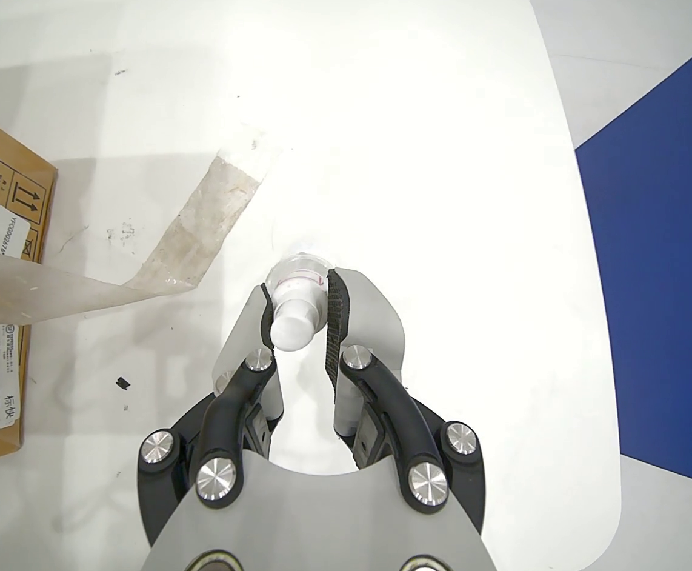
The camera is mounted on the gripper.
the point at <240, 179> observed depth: 24 centimetres
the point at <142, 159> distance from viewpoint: 24 centimetres
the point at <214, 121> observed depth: 25 centimetres
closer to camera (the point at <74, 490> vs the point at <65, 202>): the point at <74, 490>
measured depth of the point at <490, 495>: 22 centimetres
